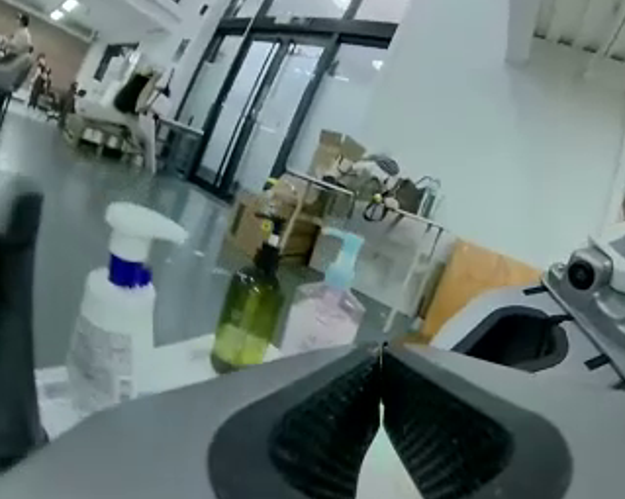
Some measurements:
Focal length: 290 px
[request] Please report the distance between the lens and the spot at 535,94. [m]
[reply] roughly 1.745 m
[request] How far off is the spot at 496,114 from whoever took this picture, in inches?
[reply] roughly 77.1 in
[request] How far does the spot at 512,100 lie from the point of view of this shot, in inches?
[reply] roughly 73.6 in
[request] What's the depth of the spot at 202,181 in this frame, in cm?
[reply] roughly 414.5 cm
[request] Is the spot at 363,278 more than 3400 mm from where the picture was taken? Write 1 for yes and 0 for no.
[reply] 0
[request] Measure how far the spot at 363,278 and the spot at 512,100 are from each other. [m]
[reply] roughly 1.966 m
